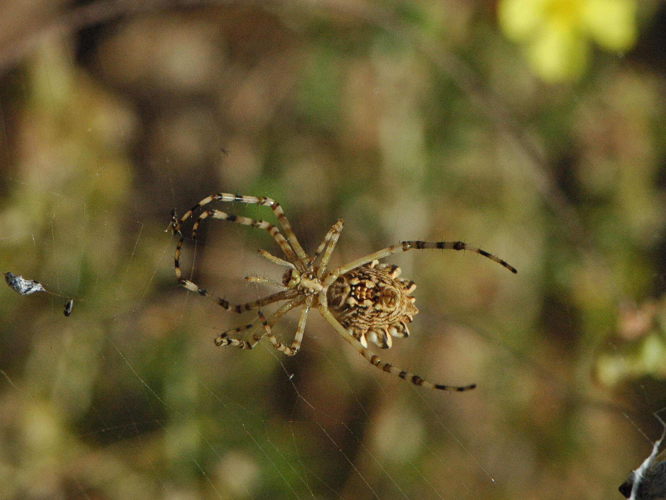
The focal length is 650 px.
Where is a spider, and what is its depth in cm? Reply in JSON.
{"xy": [322, 288], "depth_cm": 10.2}
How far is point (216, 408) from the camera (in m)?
0.128
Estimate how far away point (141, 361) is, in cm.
12.3
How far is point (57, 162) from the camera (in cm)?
12.5
